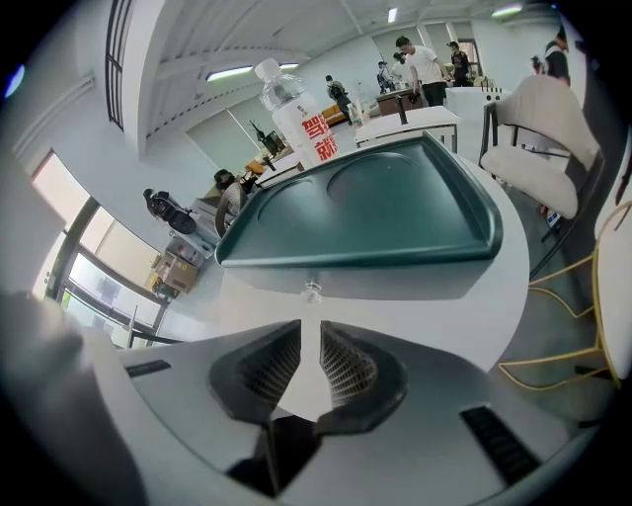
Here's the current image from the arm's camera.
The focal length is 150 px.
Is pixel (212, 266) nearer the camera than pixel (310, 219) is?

No.

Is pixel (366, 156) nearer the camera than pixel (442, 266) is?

No.

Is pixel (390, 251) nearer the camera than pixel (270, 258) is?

Yes.

